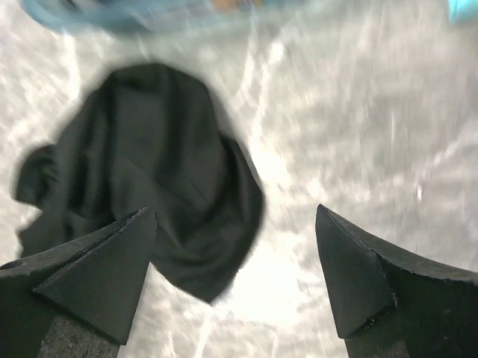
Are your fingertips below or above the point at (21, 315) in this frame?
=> above
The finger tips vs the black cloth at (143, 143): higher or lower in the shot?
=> lower
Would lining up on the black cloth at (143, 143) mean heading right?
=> no
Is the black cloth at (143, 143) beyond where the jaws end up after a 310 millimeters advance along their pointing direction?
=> no
